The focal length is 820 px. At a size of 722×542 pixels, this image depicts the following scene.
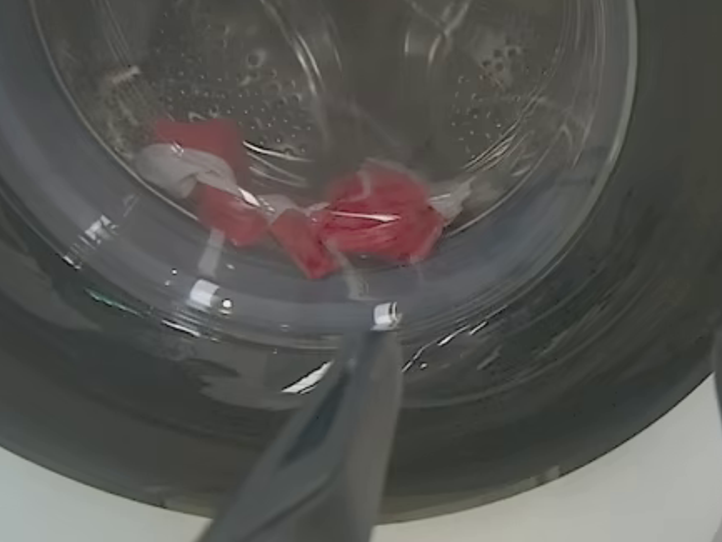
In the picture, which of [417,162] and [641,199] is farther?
[417,162]

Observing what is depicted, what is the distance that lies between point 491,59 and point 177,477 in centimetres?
27.2

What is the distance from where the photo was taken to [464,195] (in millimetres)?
479

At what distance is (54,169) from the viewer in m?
0.44

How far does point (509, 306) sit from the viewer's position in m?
0.43

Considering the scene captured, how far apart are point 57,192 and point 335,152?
0.476 ft

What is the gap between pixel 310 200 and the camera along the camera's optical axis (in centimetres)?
50.8

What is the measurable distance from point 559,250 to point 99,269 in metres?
0.24

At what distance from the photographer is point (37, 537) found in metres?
0.54

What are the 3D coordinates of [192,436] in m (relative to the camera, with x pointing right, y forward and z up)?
(-0.083, 0.452, -0.084)

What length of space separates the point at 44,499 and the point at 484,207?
0.997 feet

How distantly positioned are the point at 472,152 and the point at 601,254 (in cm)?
10.7

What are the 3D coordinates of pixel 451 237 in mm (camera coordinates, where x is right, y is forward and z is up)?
(54, 488, 19)

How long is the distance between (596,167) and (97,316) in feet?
0.85

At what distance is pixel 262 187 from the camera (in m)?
0.52

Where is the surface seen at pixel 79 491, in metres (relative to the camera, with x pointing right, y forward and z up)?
(-0.156, 0.520, -0.125)

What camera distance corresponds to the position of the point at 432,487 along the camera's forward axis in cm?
44.1

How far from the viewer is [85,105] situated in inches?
19.21

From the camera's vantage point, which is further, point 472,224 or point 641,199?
point 472,224

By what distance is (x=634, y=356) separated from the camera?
395mm
